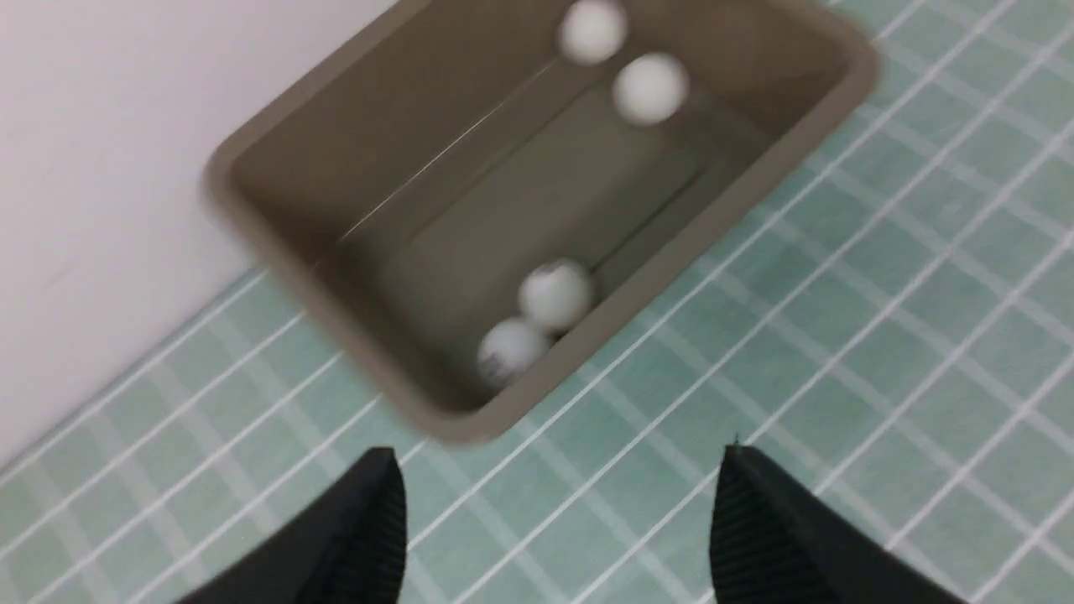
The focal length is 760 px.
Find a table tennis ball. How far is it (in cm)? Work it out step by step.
Position in the image: (650, 86)
Opposite edges: (616, 106), (686, 71)
Apparent size = sqrt((686 - 616)^2 + (106 - 71)^2) = 78 px
True size ≈ 5.0 cm
Depth = focal length * true size / apparent size = 760 * 5.0 / 78 = 48.7 cm
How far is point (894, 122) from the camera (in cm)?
46.2
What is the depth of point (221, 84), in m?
0.389
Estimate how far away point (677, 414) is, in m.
0.406
